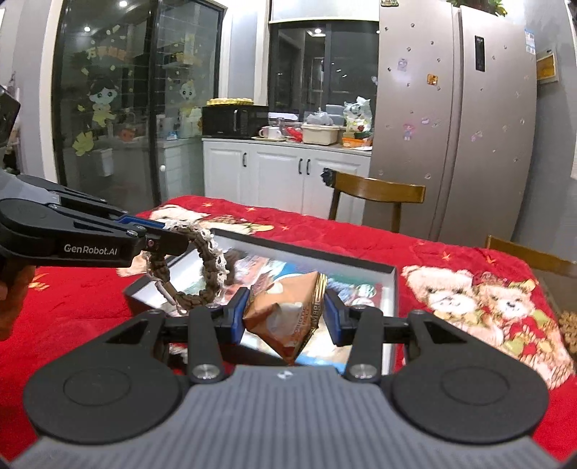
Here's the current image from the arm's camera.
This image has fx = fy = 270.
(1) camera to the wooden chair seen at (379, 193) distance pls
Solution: 1.09 metres
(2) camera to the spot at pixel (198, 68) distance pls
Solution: 1.93 metres
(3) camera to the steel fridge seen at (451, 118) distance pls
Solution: 1.06 metres
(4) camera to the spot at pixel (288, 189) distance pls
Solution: 1.94 metres
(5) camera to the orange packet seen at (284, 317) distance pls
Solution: 0.12 metres
